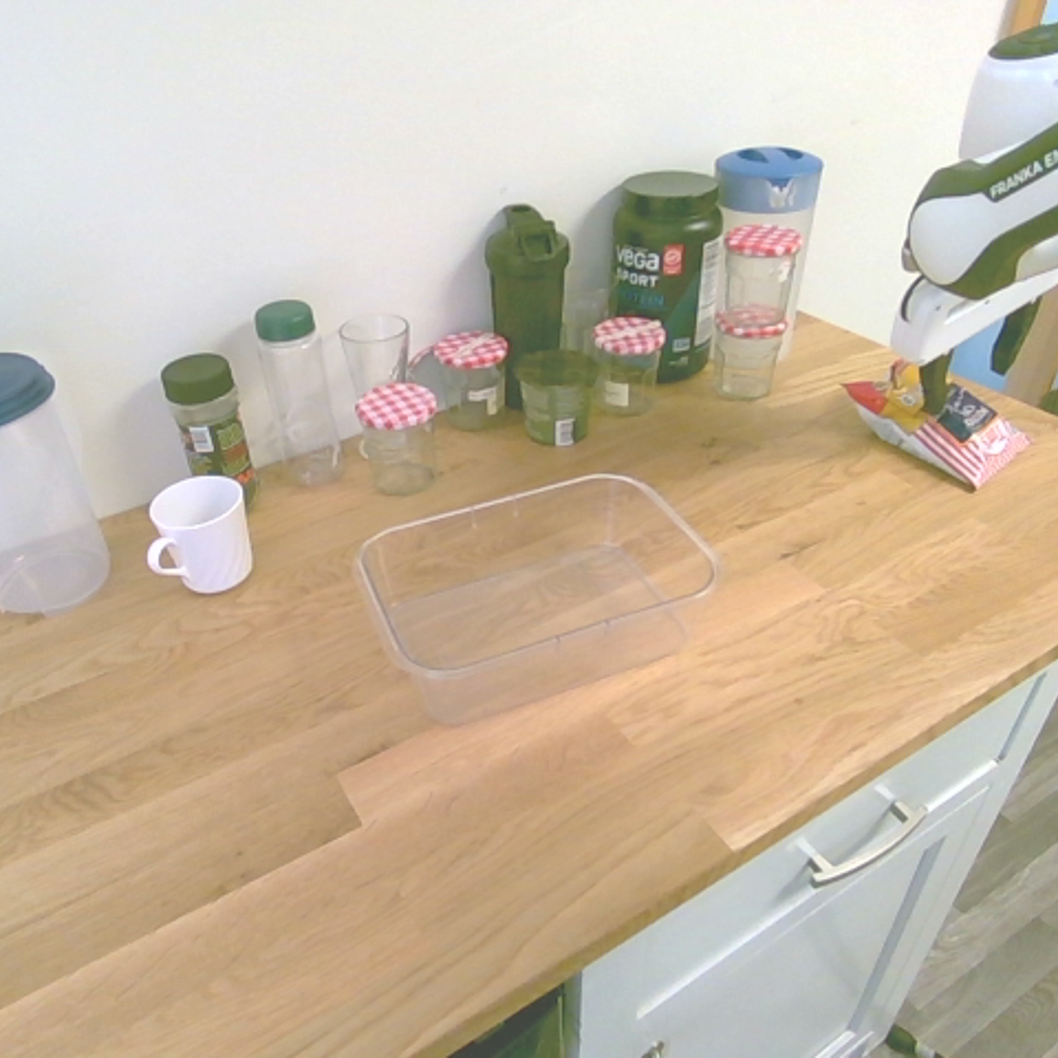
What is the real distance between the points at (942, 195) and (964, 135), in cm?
12.5
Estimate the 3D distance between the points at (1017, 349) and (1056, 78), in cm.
31.3
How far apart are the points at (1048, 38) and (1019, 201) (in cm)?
17.5
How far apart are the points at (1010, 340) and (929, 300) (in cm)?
18.2
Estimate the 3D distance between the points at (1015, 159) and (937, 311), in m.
0.22
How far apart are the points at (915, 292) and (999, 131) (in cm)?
13.4
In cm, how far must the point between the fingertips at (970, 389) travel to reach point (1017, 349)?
5.3
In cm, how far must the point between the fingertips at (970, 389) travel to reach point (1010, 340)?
5.6
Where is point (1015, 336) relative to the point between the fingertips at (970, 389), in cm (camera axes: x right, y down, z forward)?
2.4, -4.6, -3.3
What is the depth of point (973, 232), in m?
0.60
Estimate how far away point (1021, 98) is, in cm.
63.9
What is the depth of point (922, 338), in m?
0.78
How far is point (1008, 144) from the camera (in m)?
0.66
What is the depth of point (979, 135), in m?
0.68
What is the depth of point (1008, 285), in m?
0.63
